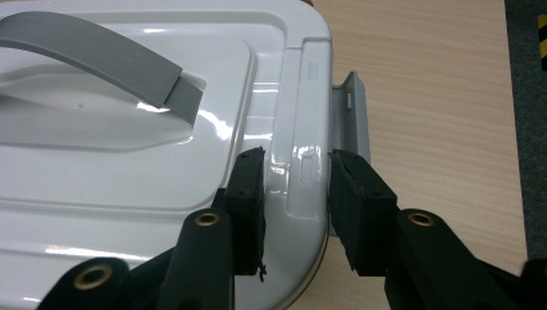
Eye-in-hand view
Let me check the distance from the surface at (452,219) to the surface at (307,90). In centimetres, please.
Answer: 16.9 cm
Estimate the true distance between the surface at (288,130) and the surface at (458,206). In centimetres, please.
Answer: 18.0 cm
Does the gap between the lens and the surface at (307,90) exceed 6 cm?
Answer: Yes
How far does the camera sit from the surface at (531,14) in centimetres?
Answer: 124.0 cm
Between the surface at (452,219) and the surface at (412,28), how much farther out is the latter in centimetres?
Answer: 11.6 cm
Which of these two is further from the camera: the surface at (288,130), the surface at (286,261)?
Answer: The surface at (288,130)
